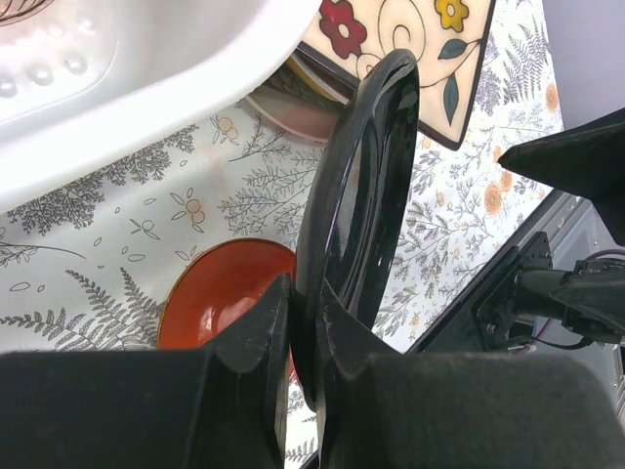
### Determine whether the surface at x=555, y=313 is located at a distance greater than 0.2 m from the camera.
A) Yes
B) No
A)

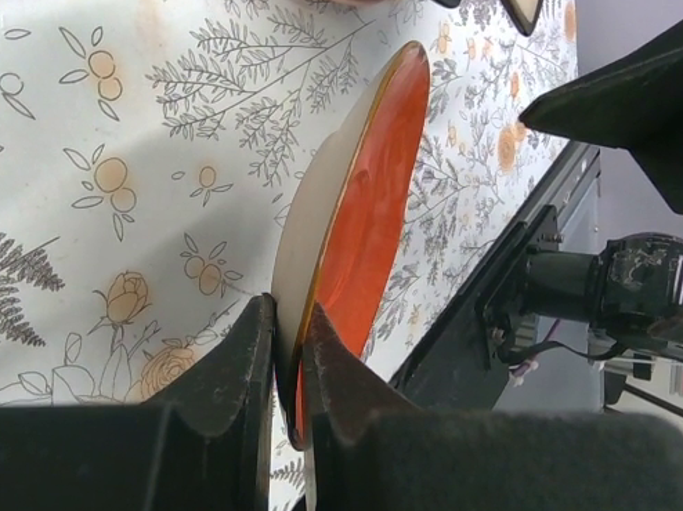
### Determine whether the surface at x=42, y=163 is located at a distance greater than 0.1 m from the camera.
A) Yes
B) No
A)

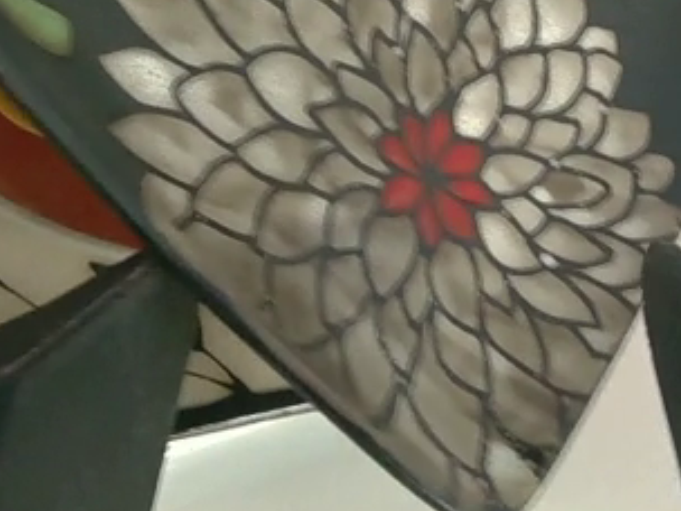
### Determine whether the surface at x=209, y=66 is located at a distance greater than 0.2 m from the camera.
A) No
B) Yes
A)

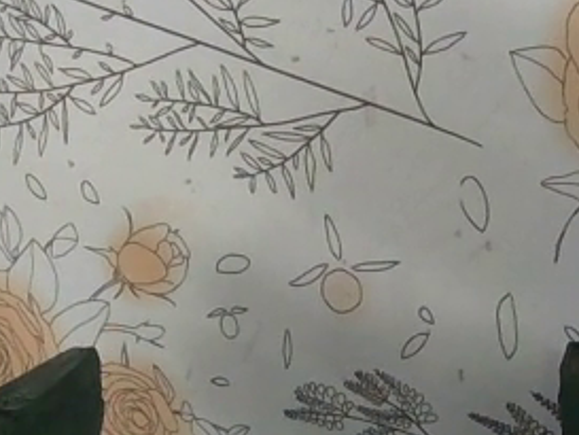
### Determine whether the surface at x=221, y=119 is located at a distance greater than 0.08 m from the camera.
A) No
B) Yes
B)

